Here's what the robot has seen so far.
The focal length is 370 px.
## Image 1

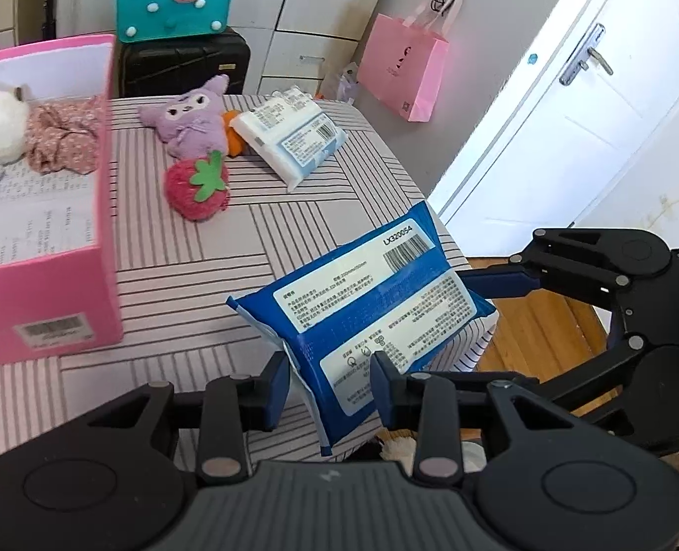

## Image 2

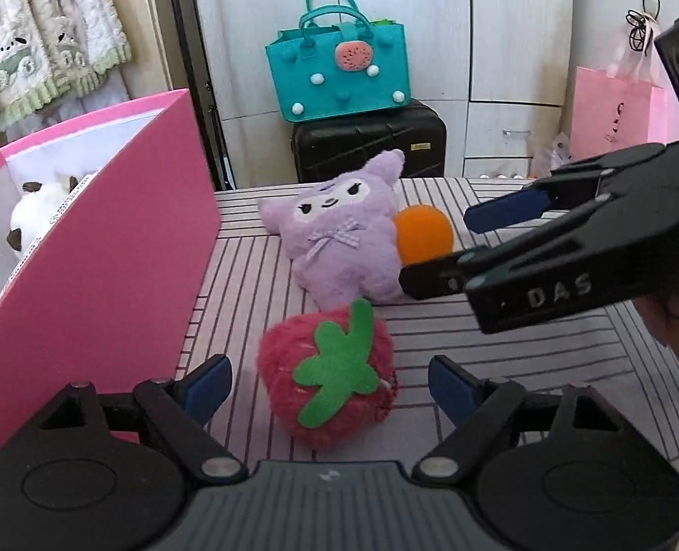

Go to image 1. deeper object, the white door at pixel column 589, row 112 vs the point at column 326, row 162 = white door at pixel column 589, row 112
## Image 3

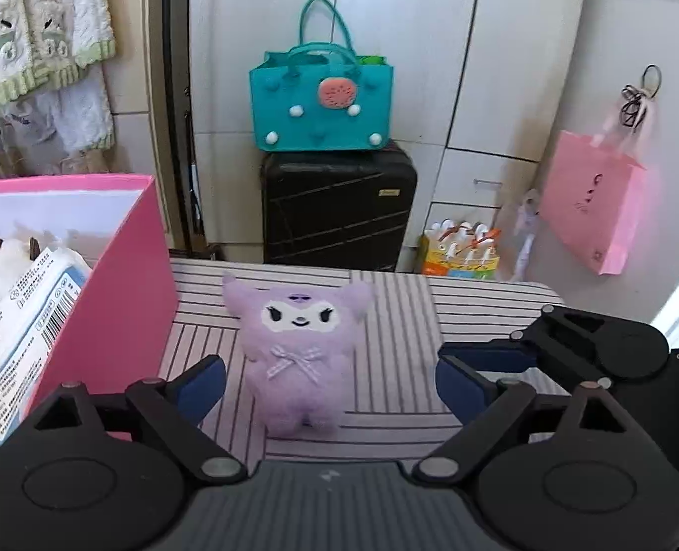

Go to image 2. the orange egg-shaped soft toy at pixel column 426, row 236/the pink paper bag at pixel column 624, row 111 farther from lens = pink paper bag
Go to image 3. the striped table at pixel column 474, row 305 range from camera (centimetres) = 31.1
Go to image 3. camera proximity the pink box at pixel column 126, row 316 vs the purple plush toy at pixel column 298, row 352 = pink box
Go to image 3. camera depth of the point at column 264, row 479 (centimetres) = 5.4
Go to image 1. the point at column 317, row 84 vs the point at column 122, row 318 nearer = point at column 122, row 318
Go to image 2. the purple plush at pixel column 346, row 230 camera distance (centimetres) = 20.3
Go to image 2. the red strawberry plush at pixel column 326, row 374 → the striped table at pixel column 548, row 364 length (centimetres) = 12.0
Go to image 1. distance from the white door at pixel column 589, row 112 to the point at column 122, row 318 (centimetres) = 126.1
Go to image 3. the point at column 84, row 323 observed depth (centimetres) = 12.7
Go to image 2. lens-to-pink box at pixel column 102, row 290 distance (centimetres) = 12.0
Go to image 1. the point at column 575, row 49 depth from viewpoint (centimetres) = 66.3
